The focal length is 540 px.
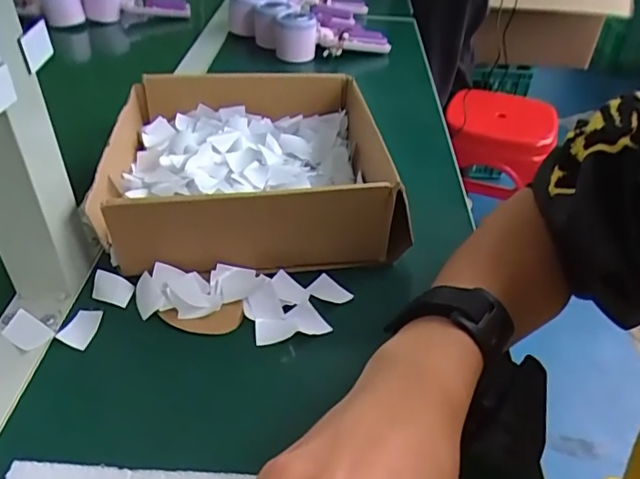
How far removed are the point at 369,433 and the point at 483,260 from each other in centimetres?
17.7

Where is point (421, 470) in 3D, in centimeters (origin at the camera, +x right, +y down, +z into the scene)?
(3.9, 8.8, 20.4)

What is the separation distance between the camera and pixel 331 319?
36.9 centimetres

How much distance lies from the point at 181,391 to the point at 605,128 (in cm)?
30.0

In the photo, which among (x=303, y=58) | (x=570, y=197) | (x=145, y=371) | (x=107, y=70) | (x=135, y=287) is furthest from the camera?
(x=107, y=70)

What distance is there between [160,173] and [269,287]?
0.135 metres

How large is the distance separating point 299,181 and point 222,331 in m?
0.141

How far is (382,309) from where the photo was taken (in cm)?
38.2

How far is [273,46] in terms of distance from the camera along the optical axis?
722 mm

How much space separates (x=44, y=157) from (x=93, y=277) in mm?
93

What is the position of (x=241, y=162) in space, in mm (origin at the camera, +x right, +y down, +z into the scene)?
(-66, -64, 445)

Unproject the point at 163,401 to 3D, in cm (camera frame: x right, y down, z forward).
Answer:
(-10.0, 10.3, 34.1)

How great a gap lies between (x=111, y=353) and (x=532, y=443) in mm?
254

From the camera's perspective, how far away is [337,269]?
1.337ft

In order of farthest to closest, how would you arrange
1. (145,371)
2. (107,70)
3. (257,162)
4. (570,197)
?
1. (107,70)
2. (257,162)
3. (145,371)
4. (570,197)

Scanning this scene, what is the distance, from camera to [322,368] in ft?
1.128

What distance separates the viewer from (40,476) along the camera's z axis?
267mm

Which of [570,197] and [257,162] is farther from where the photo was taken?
[257,162]

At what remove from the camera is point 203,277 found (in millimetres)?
387

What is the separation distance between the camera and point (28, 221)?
0.335 meters

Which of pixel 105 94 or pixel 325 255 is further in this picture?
pixel 105 94

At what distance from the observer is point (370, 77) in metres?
0.788

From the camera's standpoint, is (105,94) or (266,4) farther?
(105,94)
